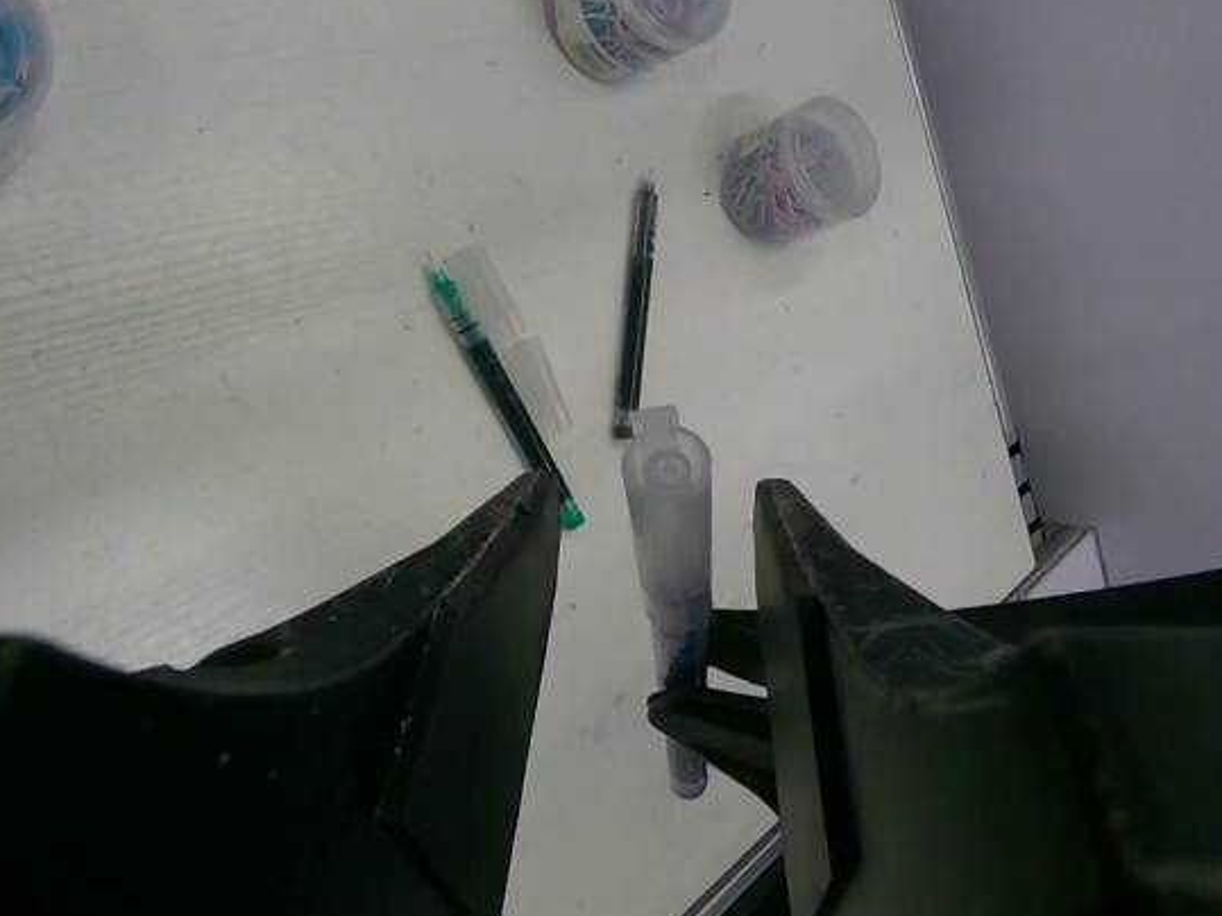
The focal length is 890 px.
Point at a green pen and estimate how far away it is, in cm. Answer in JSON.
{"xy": [484, 359], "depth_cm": 34.5}
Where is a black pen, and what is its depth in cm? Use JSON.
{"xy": [645, 205], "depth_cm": 40.0}
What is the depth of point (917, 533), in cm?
52.0
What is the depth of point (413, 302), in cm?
33.2
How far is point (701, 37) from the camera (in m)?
0.365
